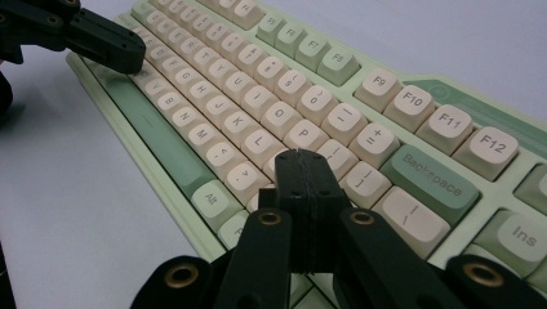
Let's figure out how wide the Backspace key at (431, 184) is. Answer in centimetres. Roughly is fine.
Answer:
2cm
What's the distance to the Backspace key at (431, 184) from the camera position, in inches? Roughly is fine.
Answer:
5in
